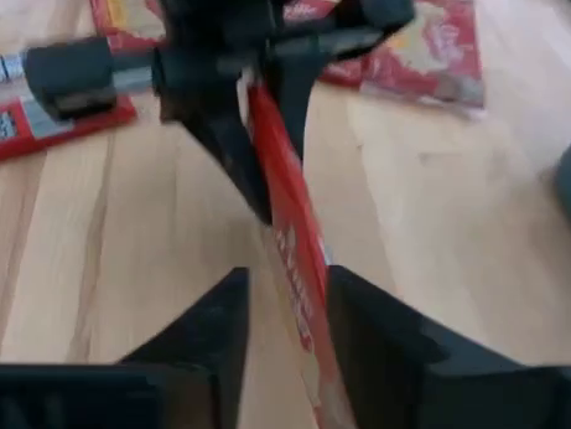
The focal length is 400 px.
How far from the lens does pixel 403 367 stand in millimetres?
66

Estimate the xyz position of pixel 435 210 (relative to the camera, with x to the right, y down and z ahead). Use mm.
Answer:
(105, -3, 294)

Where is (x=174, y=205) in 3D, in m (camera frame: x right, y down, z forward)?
(-0.075, -0.006, 0.262)

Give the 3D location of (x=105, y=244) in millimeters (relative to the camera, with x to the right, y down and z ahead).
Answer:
(-112, 19, 240)

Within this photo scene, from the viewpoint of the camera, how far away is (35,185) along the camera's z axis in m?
0.253

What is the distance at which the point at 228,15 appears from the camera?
0.560 ft

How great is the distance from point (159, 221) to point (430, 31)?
0.995 ft

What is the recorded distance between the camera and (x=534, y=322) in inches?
10.27

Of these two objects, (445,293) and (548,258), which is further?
(548,258)

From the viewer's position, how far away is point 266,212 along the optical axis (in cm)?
18.9

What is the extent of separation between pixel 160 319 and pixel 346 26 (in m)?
0.182

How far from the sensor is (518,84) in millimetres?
382

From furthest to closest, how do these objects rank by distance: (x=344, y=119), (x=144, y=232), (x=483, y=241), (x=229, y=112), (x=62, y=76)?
(x=344, y=119)
(x=483, y=241)
(x=144, y=232)
(x=229, y=112)
(x=62, y=76)

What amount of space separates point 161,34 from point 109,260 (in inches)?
7.78

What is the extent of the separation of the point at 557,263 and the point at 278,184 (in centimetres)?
22.3

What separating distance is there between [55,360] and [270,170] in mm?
154

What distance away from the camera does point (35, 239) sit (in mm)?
234

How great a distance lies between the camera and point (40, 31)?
0.328 m

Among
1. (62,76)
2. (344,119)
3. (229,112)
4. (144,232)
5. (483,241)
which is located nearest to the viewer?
(62,76)

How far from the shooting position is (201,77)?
0.169 m

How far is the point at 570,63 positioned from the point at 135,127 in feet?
1.346

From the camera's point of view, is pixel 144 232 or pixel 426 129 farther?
pixel 426 129

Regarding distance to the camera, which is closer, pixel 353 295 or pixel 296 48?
pixel 353 295
